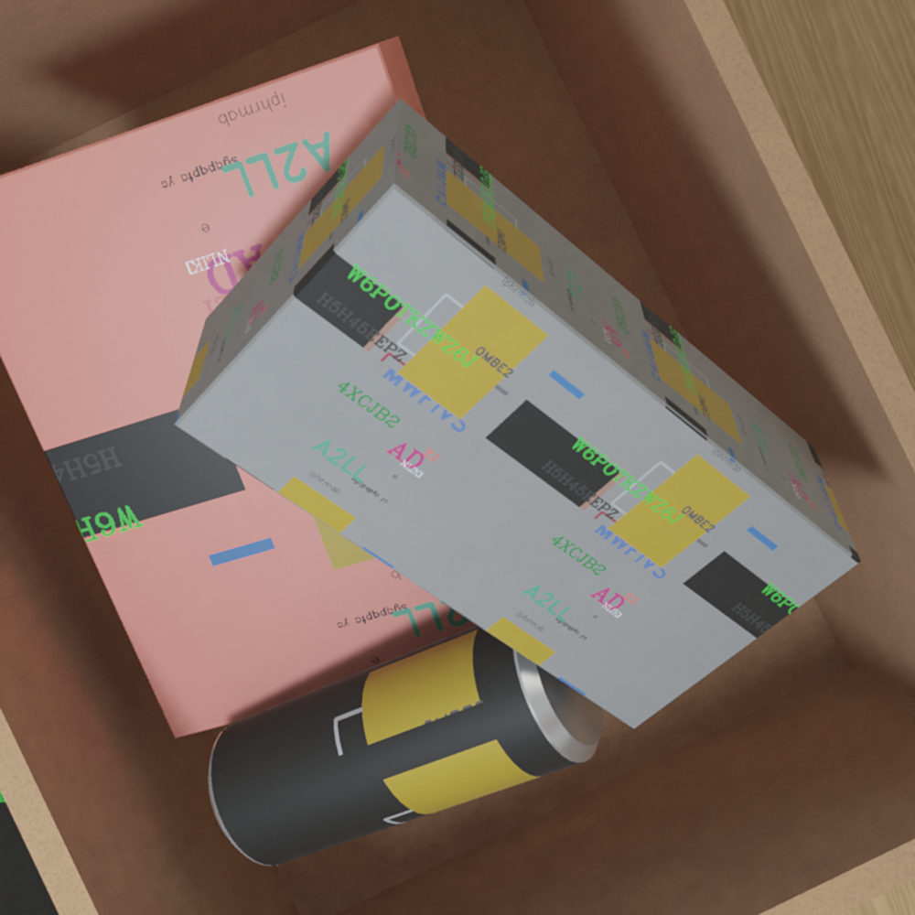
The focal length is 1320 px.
The can located at <394, 747> sits 17 inches from the camera.
In the real scene, the box located at <511, 428> and the can located at <394, 747> are separated by 5 inches, point to point.
In camera coordinates, the box located at <511, 428> has a depth of 14 inches.
Pixel <492, 32> lies at a distance from pixel <514, 484> of about 13 inches.
Pixel <514, 484> is at a depth of 14 inches.
